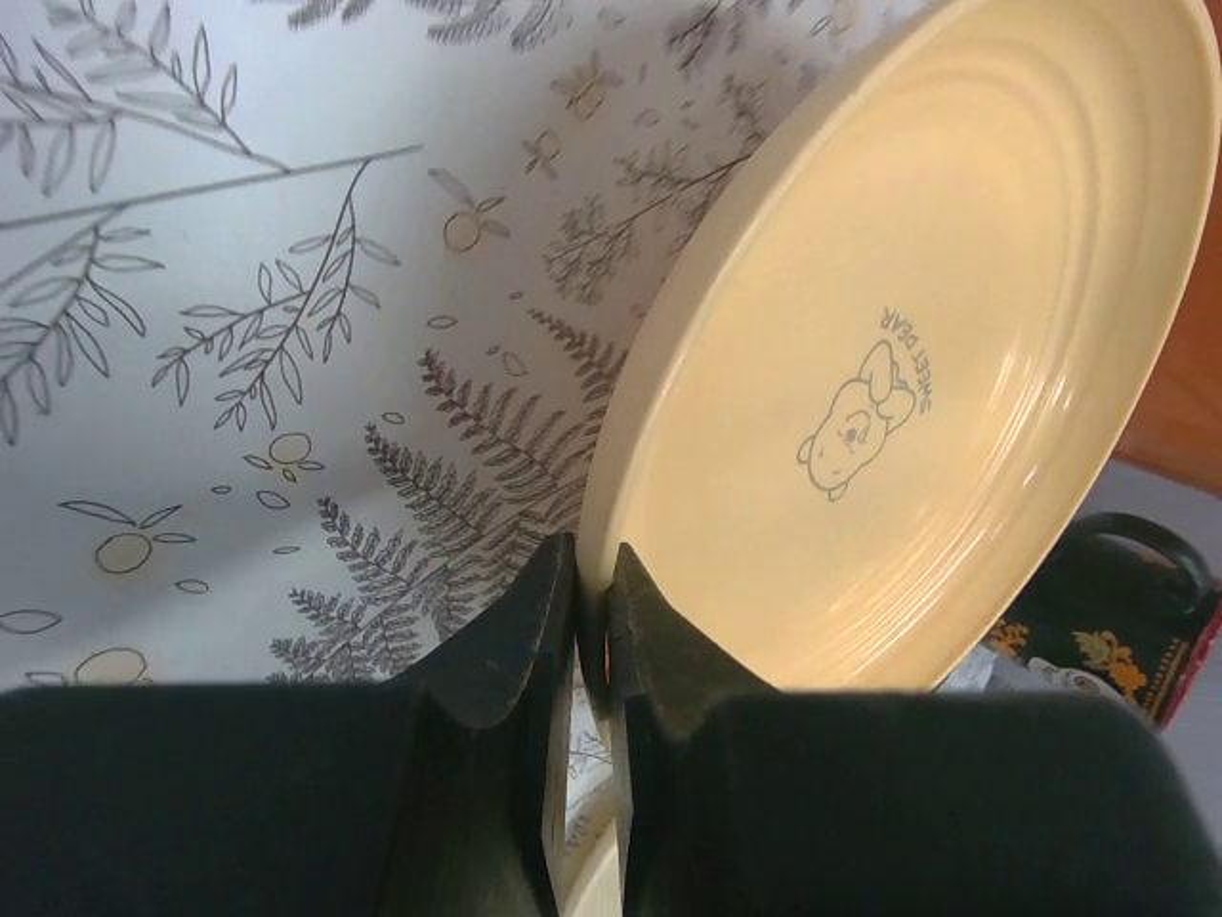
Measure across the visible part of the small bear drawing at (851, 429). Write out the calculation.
Physical size ≈ 3.3 cm
Opposite edges: (812, 478), (898, 373)
Size in pixels = √((898 − 812)² + (478 − 373)²) = 136 px
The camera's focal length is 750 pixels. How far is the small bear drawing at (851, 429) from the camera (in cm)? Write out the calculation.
Depth = focal length × physical size ÷ size in pixels = 750 × 3.3 ÷ 136 = 18.2 cm
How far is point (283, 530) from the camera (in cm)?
15.1
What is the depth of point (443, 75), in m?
0.140
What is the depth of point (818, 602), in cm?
21.5
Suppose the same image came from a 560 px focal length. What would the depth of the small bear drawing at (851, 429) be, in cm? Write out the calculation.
Depth = focal length × physical size ÷ size in pixels = 560 × 3.3 ÷ 136 = 13.6 cm
